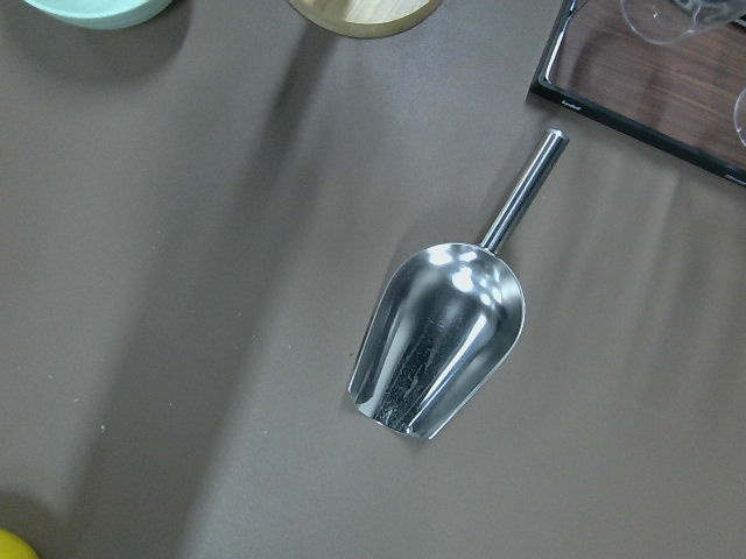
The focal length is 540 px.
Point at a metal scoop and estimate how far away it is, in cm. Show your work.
Pixel: (447, 323)
Endpoints: (393, 429), (530, 156)
Size in pixels = sqrt((530 - 393)^2 + (429 - 156)^2) = 305 px
Physical size: about 21.6 cm
Depth = focal length * physical size / size in pixels = 540 * 21.6 / 305 = 38.2 cm
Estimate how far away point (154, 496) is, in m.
0.383
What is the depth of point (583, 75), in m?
0.417
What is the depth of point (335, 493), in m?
0.395
